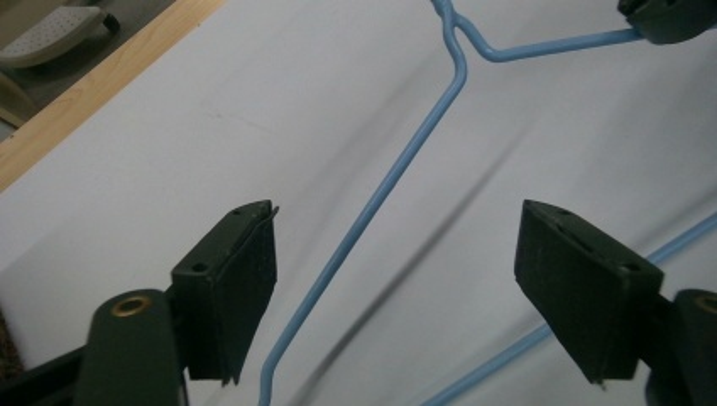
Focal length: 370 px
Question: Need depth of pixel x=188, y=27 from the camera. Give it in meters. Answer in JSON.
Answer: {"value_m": 0.336}

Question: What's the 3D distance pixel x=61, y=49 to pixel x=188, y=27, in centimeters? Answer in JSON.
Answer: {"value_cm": 146.2}

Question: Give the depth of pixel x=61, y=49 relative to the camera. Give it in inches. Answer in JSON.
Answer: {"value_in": 53.6}

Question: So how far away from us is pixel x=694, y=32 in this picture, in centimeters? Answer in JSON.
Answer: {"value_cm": 11.9}

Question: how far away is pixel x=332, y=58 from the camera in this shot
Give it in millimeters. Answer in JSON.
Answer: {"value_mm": 246}

